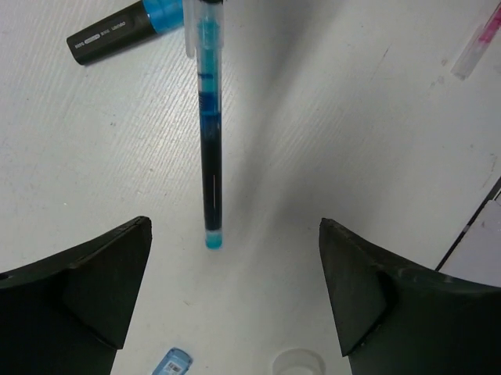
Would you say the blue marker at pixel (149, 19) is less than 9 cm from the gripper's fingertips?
no

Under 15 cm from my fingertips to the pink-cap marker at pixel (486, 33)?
no

